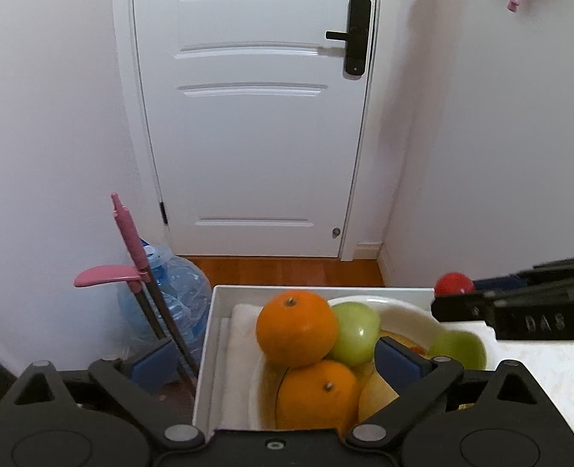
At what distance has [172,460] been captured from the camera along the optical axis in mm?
46

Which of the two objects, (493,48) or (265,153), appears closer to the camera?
(493,48)

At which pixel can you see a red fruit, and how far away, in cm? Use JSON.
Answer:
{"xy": [454, 284], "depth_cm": 19.1}

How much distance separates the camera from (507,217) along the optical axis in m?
0.578

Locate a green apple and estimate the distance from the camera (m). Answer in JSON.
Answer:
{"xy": [355, 334], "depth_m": 0.237}

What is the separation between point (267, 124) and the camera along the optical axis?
1081 mm

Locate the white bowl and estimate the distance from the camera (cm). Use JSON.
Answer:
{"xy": [408, 311], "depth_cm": 27.8}

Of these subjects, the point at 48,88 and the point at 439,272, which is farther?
the point at 439,272

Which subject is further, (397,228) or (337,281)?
(337,281)

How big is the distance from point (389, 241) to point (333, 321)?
1.200 meters

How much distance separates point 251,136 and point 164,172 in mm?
375

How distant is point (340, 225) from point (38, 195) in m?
1.133

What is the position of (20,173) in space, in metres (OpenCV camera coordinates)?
(-0.565, -0.149, 0.497)

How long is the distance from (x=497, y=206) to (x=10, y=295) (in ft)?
3.543

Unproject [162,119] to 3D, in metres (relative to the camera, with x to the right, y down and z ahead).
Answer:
(-0.441, -0.420, 1.042)

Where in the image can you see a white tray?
(205, 349)

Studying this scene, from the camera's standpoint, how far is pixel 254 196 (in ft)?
4.168

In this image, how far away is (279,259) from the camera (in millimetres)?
1474

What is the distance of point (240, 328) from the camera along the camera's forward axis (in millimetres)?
277

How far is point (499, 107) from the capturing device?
57.4cm

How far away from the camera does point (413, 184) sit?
1098 millimetres
